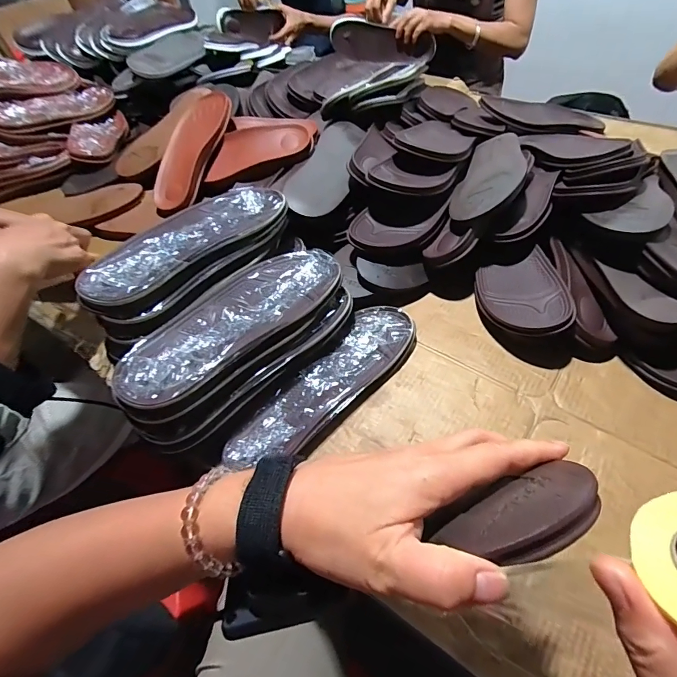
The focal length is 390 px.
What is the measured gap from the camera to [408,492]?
190 mm

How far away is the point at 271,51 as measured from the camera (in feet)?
3.21

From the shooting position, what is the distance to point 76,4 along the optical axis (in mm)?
1159

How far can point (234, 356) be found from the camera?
0.41 metres

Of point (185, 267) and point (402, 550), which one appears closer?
point (402, 550)

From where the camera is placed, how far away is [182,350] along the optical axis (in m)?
0.41

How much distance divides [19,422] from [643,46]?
1.74m

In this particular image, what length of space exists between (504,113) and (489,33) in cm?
41.0

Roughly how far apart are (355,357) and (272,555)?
298 mm

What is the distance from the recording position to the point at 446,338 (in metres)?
0.50

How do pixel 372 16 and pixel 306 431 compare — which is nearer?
pixel 306 431

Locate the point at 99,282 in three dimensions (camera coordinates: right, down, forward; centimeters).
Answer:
(-23.4, -5.6, 42.0)

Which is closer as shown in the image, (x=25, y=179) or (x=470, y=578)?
(x=470, y=578)

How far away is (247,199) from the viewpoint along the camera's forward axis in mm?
550

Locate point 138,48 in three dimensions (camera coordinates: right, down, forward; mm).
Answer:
(-420, -619, 888)

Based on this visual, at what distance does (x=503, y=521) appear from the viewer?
6.95 inches

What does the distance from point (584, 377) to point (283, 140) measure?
59.3 cm

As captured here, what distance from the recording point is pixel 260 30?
3.835 ft

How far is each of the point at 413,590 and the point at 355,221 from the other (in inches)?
18.72

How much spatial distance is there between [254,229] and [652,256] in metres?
0.47

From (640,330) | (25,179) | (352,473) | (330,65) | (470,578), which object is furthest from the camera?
(330,65)

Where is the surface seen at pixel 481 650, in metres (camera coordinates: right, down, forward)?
(0.117, 0.250, 0.308)

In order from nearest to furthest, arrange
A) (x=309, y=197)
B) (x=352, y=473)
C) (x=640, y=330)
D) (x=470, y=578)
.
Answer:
1. (x=470, y=578)
2. (x=352, y=473)
3. (x=640, y=330)
4. (x=309, y=197)
